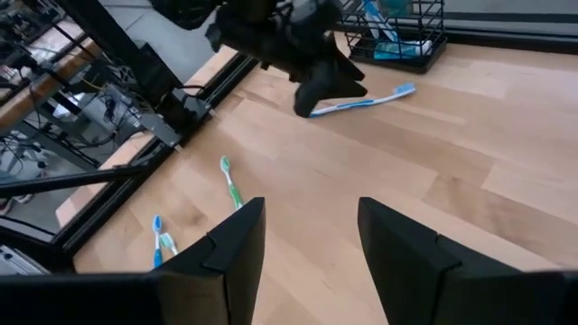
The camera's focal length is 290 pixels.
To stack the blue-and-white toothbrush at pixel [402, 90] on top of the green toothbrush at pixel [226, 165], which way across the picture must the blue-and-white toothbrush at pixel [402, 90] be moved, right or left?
left
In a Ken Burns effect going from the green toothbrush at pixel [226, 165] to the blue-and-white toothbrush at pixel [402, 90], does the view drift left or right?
right
